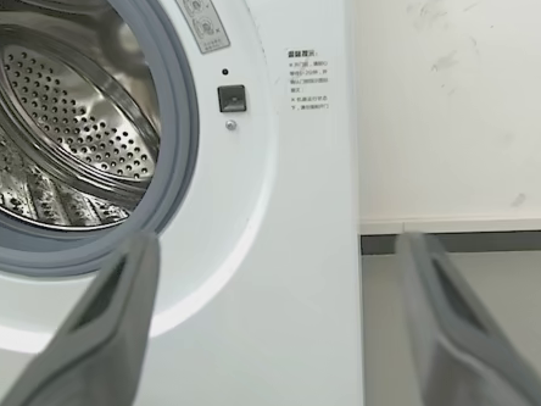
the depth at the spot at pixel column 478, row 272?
Maybe 43.2 in.
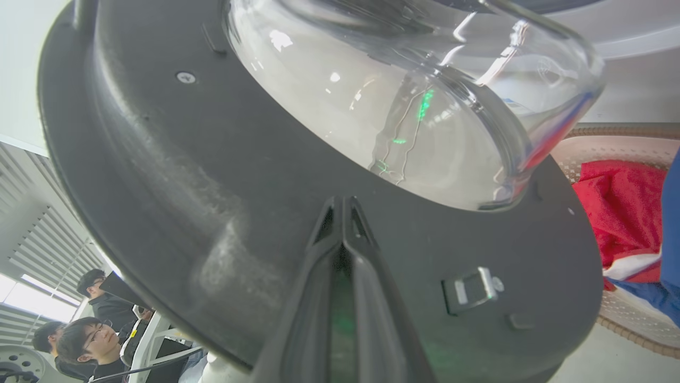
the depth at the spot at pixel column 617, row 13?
Maybe 10.1 in.
